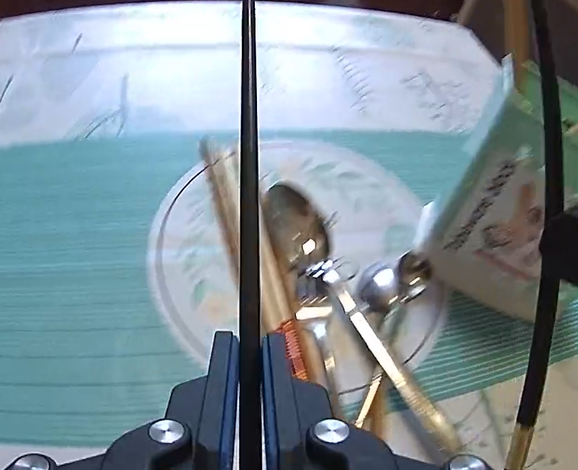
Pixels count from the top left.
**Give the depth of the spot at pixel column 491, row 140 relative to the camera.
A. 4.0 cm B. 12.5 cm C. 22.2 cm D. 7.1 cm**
C

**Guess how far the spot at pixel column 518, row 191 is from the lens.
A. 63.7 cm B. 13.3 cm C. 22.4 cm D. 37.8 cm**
C

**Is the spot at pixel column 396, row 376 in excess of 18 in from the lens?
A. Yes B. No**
B

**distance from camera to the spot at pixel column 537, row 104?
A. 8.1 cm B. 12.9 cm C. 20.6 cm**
C

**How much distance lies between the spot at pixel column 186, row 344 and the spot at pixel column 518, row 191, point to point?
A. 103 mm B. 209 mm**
B

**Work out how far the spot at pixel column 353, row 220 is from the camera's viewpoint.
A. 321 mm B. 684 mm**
A

